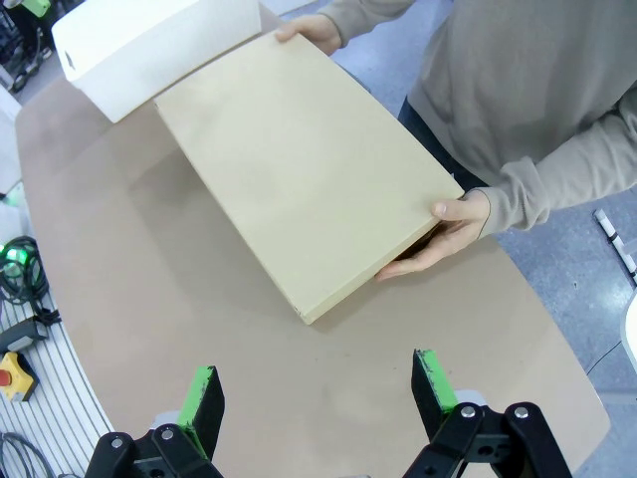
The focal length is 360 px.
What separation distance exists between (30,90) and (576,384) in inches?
131.13

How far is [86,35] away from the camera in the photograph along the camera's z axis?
53.1cm

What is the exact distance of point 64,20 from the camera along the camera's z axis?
0.483 meters

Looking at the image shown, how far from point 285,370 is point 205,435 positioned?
0.335 meters

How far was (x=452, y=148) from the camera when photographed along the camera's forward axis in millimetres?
605

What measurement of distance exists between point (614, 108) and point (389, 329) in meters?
0.419

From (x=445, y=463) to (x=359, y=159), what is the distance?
33.7 cm

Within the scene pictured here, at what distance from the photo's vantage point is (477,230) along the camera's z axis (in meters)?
0.378

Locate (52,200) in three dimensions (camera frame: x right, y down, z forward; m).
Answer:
(-0.475, -0.087, 0.521)

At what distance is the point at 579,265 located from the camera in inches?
52.25

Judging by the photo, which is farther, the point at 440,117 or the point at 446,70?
the point at 440,117

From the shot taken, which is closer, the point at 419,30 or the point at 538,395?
the point at 538,395

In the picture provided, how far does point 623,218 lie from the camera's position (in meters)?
1.368

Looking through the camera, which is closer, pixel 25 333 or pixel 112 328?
pixel 112 328

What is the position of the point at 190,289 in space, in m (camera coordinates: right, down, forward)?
(-0.171, 0.054, 0.466)

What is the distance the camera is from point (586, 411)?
38.8 cm

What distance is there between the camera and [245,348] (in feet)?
1.450

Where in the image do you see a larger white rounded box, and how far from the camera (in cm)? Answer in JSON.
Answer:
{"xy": [150, 41], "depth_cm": 45.6}

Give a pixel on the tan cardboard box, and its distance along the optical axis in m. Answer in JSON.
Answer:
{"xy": [300, 164], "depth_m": 0.377}
